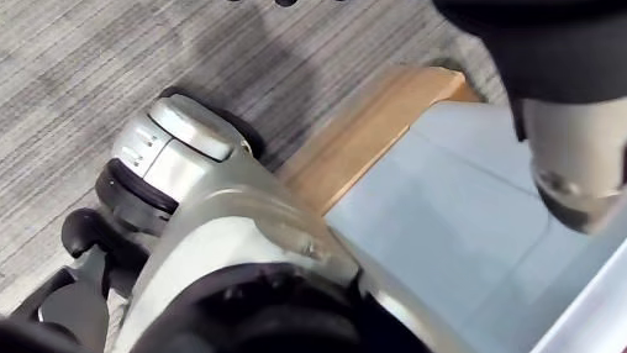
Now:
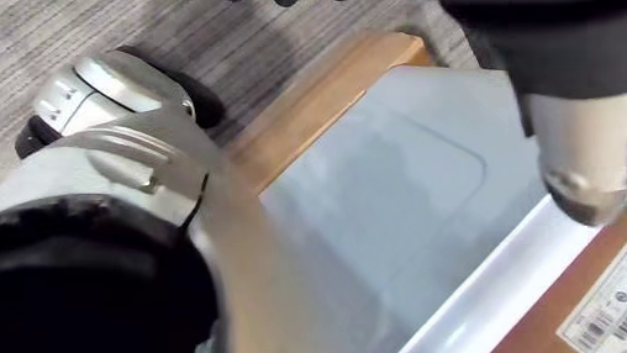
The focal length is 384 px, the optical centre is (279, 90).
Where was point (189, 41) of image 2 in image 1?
[231, 80]
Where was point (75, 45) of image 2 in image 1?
[128, 87]
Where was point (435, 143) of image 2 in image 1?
[490, 182]
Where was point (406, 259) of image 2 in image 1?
[475, 302]
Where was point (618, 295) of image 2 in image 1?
out of view
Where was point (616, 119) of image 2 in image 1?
on the gripper
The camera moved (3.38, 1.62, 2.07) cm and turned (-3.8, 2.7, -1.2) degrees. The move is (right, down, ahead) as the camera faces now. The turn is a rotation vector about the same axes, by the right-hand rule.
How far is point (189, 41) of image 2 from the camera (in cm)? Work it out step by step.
Same point in image 1: (231, 80)
Lens distortion: small
With the camera's turn undone = (231, 80) rotated by (3.8, -2.7, 1.2) degrees = (213, 53)
Shift in x = 213 - 189 = 24 px
Pixels from centre = 213 - 279 = -66 px
Depth = (focal length * move right - pixels from centre * move ahead) / shift = (384 * 3.38 - (-66) * 2.07) / 24 = (1297.92 - (-136.62)) / 24 = 1434.54 / 24 = 59.8 cm
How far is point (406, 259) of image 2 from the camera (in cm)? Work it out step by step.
Same point in image 1: (475, 302)
Lens distortion: small
With the camera's turn undone = (475, 302) rotated by (3.8, -2.7, 1.2) degrees = (443, 269)
Shift in x = 443 - 406 = 37 px
Pixels from centre = 443 - 279 = 164 px
Depth = (focal length * move right - pixels from centre * move ahead) / shift = (384 * 3.38 - 164 * 2.07) / 37 = (1297.92 - 339.48) / 37 = 958.44 / 37 = 25.9 cm
